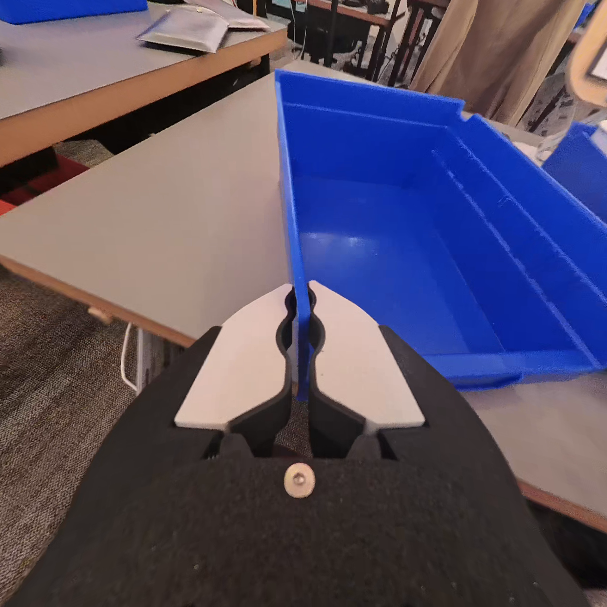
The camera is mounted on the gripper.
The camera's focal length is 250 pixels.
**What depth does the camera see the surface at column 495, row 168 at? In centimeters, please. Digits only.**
24

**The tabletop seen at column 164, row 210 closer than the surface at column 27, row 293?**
yes

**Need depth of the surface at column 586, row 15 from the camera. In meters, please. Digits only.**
1.44

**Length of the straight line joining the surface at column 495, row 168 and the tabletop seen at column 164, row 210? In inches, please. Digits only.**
13

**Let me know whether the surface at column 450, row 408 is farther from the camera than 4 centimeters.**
yes

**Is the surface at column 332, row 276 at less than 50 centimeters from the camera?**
yes

